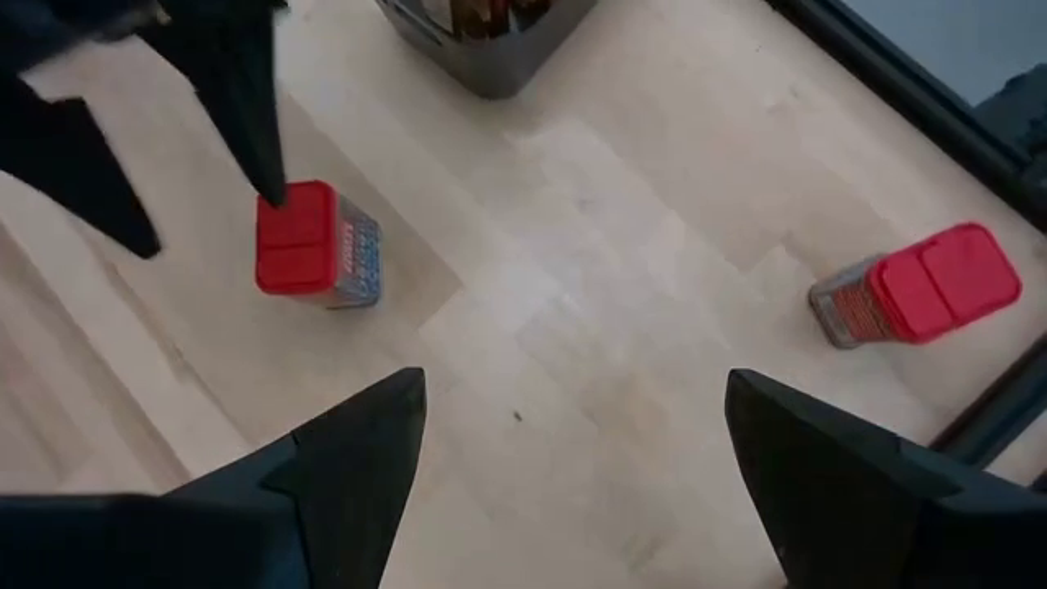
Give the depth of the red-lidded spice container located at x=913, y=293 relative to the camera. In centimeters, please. It's roughly 26.7 centimeters from the lens.
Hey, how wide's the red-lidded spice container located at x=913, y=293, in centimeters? About 4.7 centimeters across.
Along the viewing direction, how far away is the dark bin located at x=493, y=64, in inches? It's roughly 13.2 inches from the lens.
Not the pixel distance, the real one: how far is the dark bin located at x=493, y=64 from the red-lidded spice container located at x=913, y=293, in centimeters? Estimated: 27.1 centimeters.
